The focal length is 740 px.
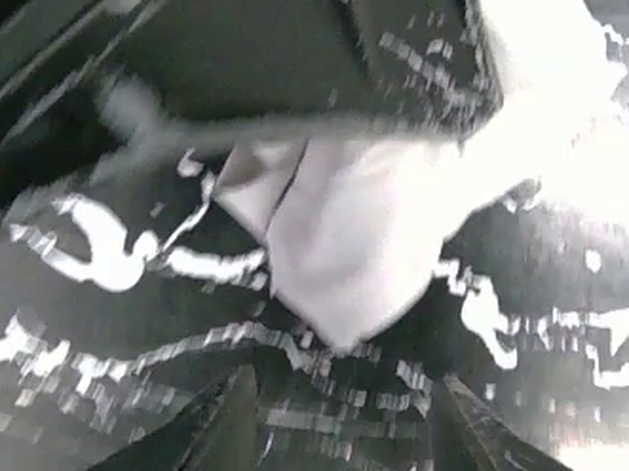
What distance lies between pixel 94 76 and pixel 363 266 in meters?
0.076

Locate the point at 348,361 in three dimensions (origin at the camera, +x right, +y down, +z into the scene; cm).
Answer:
(0.9, 3.4, 19.5)

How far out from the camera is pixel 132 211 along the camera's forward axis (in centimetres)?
20.4

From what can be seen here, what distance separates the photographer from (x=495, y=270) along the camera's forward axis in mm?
185

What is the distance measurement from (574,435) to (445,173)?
8.0 cm

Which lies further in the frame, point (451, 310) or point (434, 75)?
point (451, 310)

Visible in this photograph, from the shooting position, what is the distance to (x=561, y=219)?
181 mm

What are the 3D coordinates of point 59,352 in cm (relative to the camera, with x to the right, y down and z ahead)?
(-7.2, 3.3, 21.2)

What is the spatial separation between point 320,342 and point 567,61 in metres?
0.093

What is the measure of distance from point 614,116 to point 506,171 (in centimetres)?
3.2

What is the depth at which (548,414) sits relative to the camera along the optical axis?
0.185 metres

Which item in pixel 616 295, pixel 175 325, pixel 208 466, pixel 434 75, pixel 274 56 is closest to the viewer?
pixel 208 466

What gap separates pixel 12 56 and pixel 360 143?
0.269 feet

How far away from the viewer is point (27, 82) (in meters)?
0.086

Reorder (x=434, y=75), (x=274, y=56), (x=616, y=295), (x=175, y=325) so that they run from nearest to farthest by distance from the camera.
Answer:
(x=274, y=56) → (x=434, y=75) → (x=616, y=295) → (x=175, y=325)

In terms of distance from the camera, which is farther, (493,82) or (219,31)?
(493,82)

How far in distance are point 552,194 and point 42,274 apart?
0.139 meters

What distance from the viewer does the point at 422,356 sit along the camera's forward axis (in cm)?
19.0

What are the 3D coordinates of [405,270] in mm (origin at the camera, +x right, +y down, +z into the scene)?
(20, 8, 161)

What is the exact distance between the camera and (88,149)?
101 mm

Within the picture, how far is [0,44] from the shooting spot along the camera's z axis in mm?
82

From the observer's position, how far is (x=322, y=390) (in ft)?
0.645

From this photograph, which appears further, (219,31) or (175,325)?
(175,325)
